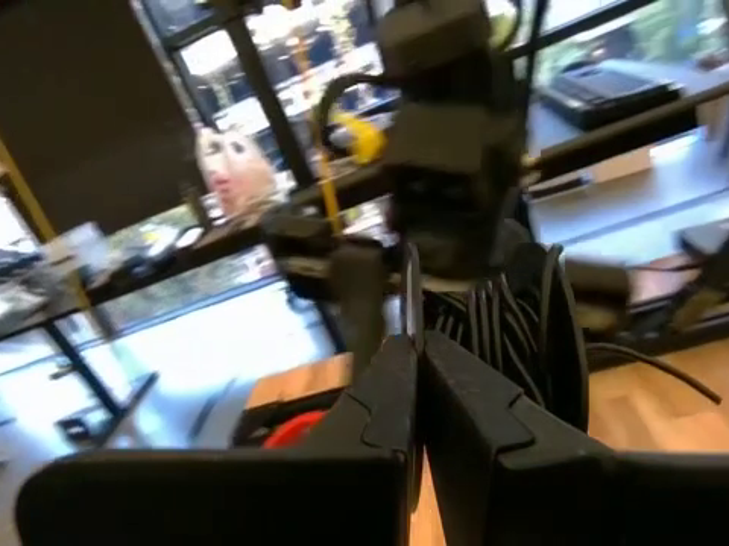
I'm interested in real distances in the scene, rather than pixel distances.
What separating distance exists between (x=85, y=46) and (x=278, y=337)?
6.818ft

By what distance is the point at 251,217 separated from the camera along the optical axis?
187.2cm

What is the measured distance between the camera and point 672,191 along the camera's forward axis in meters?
2.47

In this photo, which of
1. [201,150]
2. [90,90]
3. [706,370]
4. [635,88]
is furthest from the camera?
[90,90]

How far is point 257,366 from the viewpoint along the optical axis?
2644 mm

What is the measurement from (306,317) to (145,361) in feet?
3.99

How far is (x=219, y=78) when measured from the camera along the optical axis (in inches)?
122.31

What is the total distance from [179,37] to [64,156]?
41.37 inches

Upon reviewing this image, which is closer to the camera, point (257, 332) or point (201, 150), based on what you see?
point (201, 150)

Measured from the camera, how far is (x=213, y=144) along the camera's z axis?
2027 millimetres

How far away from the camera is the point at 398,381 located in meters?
0.08

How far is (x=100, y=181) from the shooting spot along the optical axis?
3132 millimetres

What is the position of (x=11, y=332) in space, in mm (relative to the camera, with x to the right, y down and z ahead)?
(-1506, 256, 2064)

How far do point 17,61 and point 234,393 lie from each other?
2.39 metres

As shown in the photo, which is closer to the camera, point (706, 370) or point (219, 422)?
point (706, 370)

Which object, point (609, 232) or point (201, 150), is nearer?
point (201, 150)

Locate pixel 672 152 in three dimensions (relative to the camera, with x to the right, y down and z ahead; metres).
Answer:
(1.805, -0.709, 2.869)

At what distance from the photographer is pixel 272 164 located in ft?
6.69

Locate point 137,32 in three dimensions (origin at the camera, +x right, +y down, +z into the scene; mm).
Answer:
(-1348, -1428, 2896)

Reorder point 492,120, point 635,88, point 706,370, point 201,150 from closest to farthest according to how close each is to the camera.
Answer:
point 492,120 → point 706,370 → point 635,88 → point 201,150

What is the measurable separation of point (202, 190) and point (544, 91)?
1.46 m

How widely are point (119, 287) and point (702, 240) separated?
1.92m

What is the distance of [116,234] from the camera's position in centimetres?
324.0
